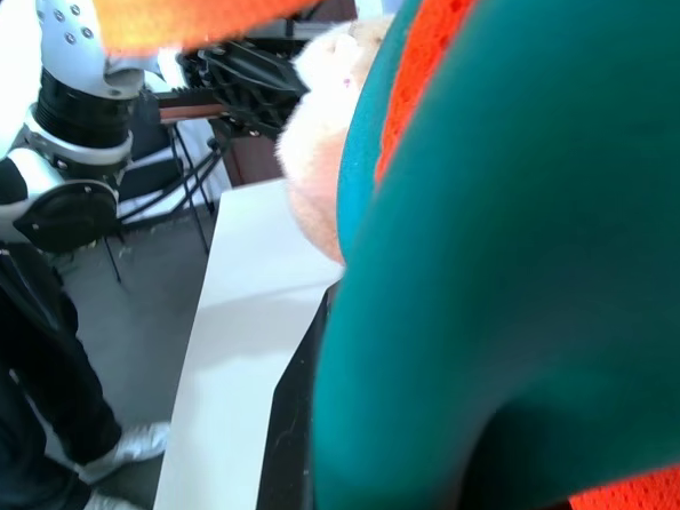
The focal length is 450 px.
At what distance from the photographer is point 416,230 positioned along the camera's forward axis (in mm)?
46

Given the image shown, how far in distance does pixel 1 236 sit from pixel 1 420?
72.8 centimetres

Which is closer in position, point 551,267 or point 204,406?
point 551,267

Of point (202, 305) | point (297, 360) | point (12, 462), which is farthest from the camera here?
point (12, 462)

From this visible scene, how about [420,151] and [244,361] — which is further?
[244,361]

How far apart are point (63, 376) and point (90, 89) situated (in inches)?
33.85

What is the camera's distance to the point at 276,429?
6.6 centimetres

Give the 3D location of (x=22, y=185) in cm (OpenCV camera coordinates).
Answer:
(-20.7, -4.5, 29.1)

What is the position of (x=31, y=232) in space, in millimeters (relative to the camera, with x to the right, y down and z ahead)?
(-214, -15, 311)

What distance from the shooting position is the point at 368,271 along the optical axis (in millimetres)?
48

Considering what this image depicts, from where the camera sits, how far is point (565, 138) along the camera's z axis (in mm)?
45

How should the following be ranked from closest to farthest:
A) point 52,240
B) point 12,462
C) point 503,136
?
point 503,136 → point 52,240 → point 12,462

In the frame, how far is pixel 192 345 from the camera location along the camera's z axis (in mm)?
401

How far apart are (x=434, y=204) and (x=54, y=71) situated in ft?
0.913

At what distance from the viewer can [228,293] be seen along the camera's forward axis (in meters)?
0.463

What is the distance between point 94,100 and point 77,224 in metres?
0.099

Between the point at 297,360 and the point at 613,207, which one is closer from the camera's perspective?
the point at 613,207

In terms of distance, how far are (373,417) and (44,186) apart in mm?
321

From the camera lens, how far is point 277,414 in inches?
2.66

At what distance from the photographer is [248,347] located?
15.40 inches

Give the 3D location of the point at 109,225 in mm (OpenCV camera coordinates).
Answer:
(-172, -22, 336)

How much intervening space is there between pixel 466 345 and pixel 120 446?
118.2 cm

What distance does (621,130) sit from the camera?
0.044 metres
